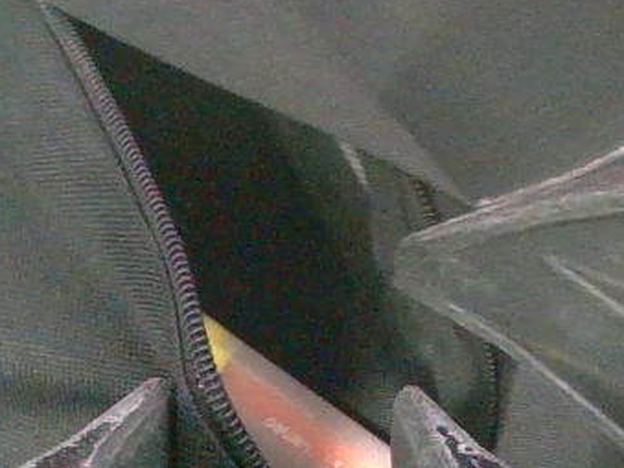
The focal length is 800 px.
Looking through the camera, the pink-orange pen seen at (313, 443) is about 19.8 cm away.
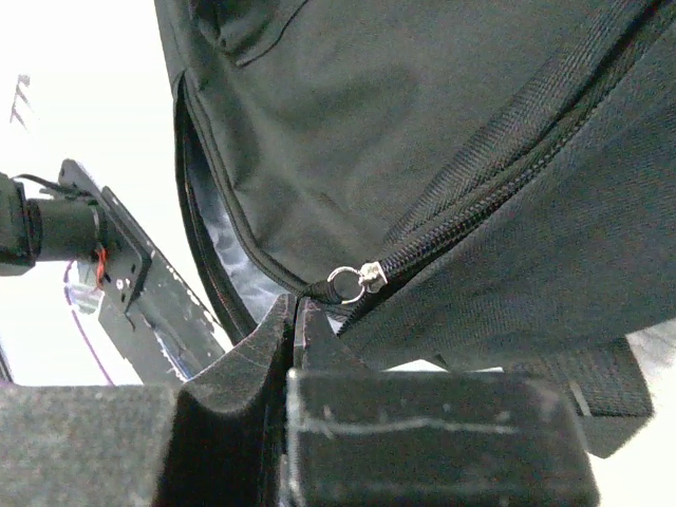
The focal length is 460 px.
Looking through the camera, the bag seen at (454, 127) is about 19.0 cm away.
